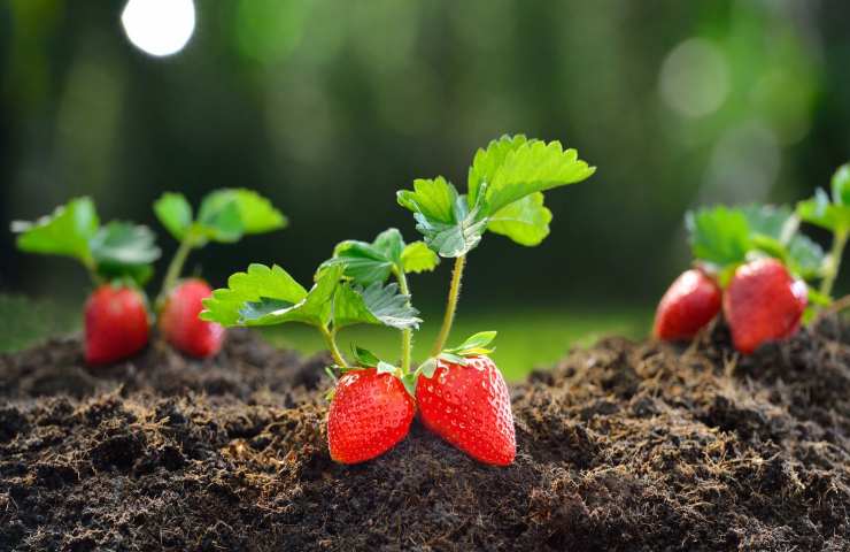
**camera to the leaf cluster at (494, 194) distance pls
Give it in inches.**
Estimated at 18.7 inches.

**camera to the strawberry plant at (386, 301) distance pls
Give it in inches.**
Estimated at 18.8 inches.

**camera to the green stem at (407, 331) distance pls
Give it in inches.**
Estimated at 18.9 inches.

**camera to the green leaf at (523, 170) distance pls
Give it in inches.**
Estimated at 18.6 inches.

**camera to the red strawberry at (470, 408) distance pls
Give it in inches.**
Estimated at 18.7 inches.

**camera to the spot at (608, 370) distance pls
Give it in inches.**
Estimated at 23.1 inches.

